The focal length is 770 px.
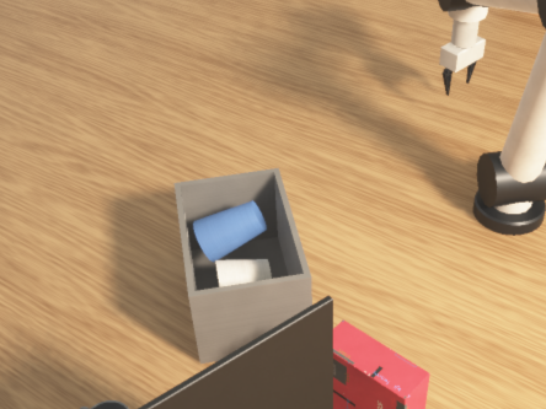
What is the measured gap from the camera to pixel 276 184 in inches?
57.19

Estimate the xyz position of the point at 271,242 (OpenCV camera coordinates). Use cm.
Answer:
(-0.4, 7.7, 154.9)

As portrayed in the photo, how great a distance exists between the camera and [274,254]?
1521mm

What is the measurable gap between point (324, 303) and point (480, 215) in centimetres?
83.1

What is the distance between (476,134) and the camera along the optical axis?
1807 mm

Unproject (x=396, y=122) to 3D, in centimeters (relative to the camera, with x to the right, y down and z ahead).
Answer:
(30.0, -20.0, 186.2)

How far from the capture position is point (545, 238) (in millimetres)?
1522

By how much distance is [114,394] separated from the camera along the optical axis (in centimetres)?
128.2

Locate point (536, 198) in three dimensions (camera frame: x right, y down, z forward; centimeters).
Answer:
(51.8, -1.2, 150.0)

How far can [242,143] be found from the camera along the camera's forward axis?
182.7 cm

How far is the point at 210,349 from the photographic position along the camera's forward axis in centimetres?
130.4

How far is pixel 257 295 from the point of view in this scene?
1.240 m

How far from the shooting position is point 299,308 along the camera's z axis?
1278 mm
